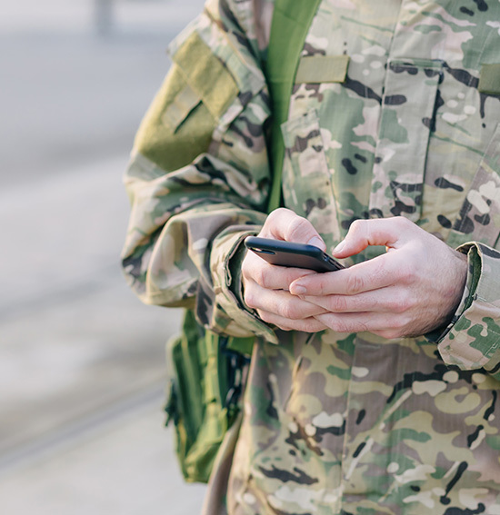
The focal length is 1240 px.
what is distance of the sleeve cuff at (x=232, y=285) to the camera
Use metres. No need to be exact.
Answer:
1.3 m
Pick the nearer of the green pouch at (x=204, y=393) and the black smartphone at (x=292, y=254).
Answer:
the black smartphone
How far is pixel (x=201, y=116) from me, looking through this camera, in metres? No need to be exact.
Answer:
1.4 m
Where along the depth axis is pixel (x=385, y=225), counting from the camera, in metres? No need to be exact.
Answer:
1.2 m
